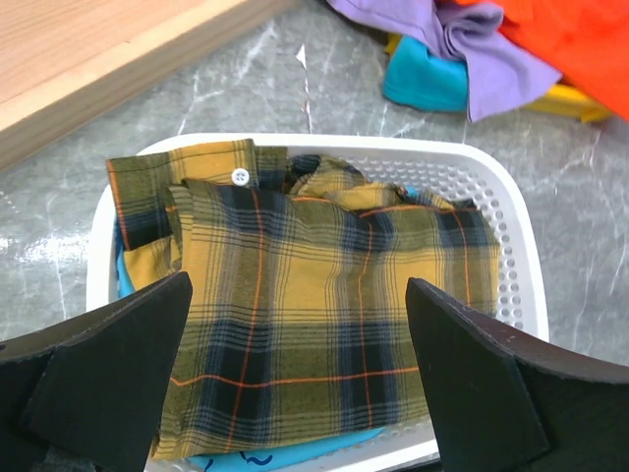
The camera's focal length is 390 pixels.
Query: If I'm looking through this camera, how far away is point column 243, row 271?
Result: 240 millimetres
Query: Order point column 100, row 410 and point column 532, row 379 by distance to the camera: which is closest?
Result: point column 532, row 379
Query: Check whether the distance from the camera to point column 392, row 15 is below 860 millimetres.
Result: yes
